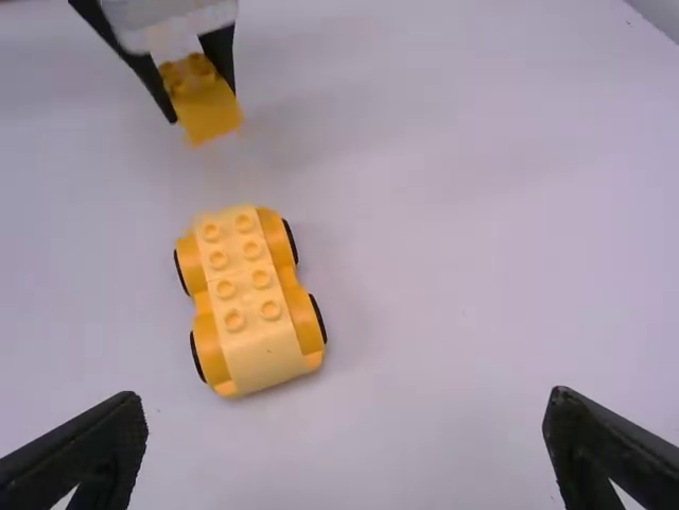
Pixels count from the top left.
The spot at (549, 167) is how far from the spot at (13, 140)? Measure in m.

Straight line: 0.365m.

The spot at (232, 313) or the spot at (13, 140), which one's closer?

Looks like the spot at (232, 313).

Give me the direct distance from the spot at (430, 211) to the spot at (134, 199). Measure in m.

Estimated: 0.185m.

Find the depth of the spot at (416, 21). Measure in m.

Close to 0.363m.

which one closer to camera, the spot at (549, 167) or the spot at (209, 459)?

Looks like the spot at (209, 459).

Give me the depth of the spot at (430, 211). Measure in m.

The camera is 0.260m from the spot at (430, 211).

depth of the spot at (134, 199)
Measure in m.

About 0.259m.

